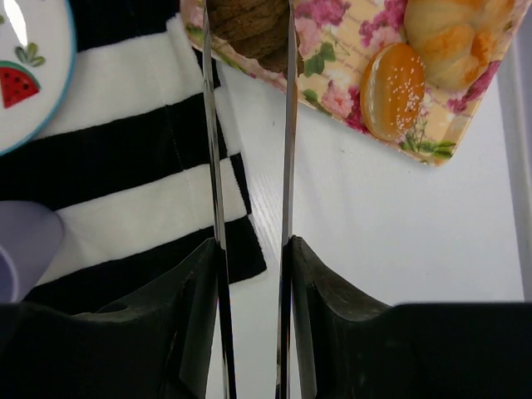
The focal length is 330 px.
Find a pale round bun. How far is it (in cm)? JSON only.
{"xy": [392, 85], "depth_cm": 27.7}
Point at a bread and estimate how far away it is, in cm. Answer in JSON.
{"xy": [455, 33], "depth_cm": 27.0}
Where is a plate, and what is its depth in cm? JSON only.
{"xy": [37, 36], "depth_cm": 25.6}
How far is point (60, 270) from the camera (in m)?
0.30
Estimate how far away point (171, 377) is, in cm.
7.2
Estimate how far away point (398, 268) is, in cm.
37.0
